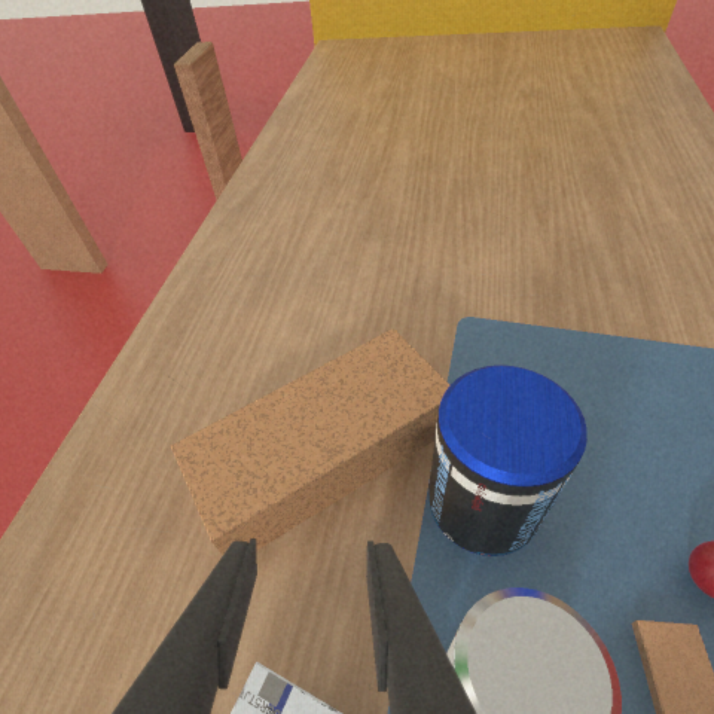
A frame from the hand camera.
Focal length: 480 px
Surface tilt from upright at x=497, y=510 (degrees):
0
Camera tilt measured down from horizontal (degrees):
50
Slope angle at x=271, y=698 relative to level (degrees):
0
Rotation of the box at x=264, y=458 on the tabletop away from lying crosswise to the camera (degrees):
33
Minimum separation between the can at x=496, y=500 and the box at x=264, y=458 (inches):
0.8
